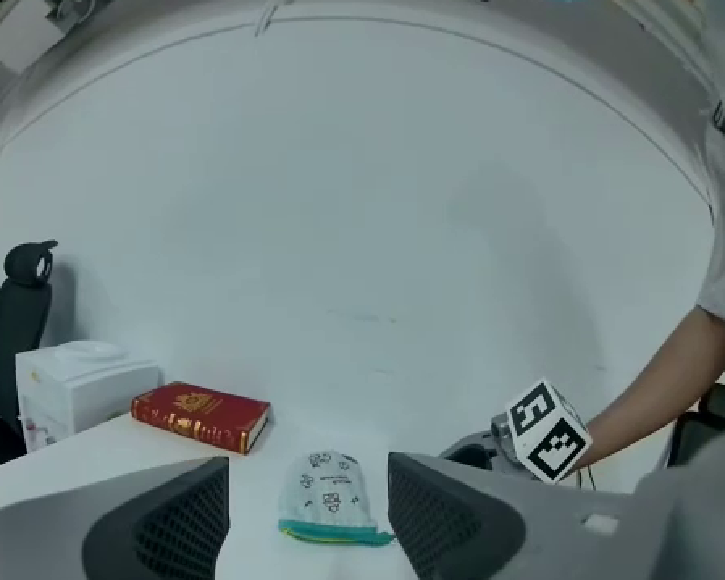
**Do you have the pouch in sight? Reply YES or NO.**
YES

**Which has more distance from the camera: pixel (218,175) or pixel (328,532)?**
pixel (218,175)

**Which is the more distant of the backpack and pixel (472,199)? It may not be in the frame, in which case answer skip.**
skip

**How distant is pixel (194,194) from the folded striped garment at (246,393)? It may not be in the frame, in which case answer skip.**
skip

